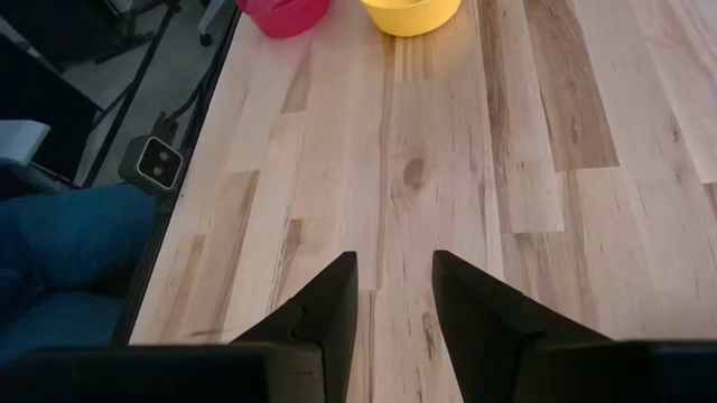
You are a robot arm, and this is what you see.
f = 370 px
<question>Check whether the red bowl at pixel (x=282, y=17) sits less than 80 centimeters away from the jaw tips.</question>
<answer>yes</answer>
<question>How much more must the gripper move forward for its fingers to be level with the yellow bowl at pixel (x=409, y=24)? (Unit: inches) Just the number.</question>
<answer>12.6</answer>
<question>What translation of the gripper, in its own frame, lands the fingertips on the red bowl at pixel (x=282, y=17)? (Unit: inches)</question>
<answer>4.4 to the left, then 4.5 up, then 15.3 forward</answer>
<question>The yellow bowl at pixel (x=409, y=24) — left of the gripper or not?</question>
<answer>no</answer>
